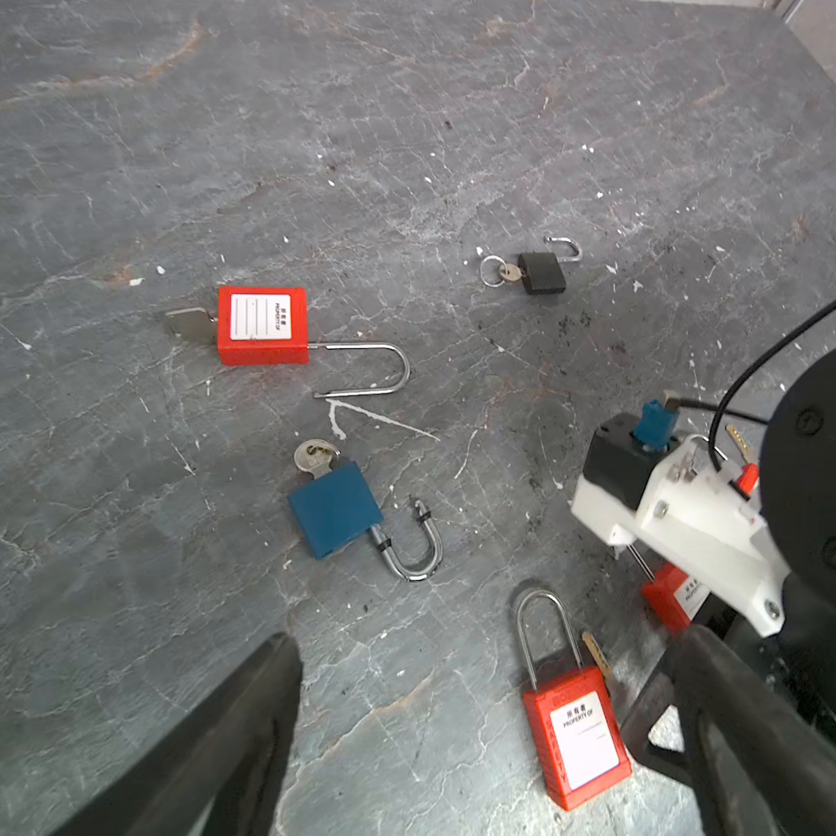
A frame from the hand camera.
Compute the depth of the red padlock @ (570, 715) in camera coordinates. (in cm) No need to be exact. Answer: 23 centimeters.
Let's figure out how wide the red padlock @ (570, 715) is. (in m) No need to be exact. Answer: 0.04 meters.
